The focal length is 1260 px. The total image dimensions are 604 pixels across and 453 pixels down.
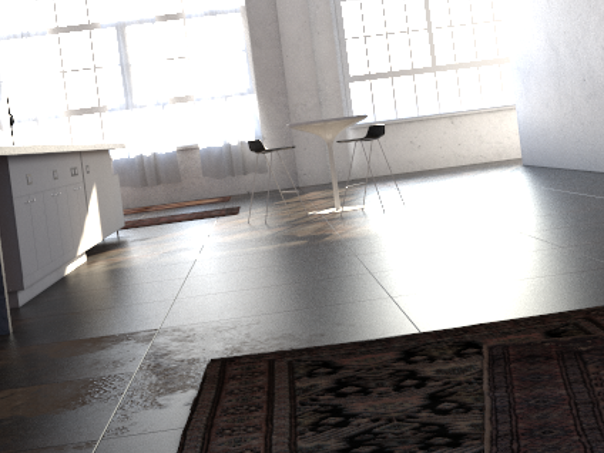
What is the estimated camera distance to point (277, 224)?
12107mm

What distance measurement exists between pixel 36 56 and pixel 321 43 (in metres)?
4.51

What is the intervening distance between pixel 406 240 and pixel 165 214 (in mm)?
8360

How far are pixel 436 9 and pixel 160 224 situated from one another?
7864 millimetres

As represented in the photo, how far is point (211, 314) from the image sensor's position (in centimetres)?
627

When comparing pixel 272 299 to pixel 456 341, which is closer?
pixel 456 341

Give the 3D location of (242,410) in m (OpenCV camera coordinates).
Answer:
(-0.17, 0.55, 3.83)

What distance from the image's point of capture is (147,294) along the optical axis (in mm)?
7525

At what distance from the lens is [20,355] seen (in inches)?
225

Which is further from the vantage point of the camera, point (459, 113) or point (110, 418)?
point (459, 113)

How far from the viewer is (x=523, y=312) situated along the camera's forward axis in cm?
507

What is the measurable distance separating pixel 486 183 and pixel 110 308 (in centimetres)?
820

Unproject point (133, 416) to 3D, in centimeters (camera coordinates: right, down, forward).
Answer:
(-53, 60, 407)

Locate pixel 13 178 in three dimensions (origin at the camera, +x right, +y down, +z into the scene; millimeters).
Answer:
(-1737, -292, 7688)

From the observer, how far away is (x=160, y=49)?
20.1 m

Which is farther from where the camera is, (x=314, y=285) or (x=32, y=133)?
(x=32, y=133)

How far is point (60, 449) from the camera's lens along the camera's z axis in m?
3.74

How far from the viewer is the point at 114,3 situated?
20.0 m

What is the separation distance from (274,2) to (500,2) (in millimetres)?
3737

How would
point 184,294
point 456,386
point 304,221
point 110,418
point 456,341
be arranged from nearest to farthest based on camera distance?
point 456,386 → point 110,418 → point 456,341 → point 184,294 → point 304,221

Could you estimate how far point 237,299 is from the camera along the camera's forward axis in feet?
22.0

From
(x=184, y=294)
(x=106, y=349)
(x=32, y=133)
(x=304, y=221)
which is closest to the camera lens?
(x=106, y=349)

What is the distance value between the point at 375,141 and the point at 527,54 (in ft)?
14.0
